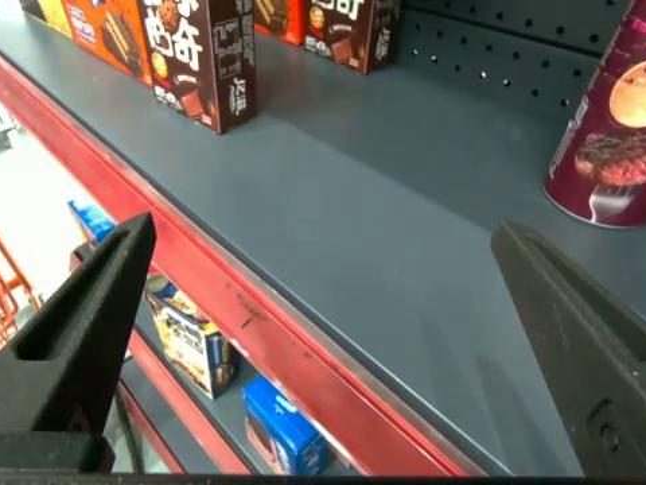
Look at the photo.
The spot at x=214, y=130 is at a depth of 37.6 centimeters.
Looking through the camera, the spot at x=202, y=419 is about 62.4 centimeters away.
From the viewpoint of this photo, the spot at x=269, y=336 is 27.1 centimeters away.
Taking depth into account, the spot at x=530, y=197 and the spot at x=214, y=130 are 25.8 centimeters apart.
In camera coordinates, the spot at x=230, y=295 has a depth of 28.7 centimeters.
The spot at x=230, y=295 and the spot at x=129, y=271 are 18.8 centimeters apart.
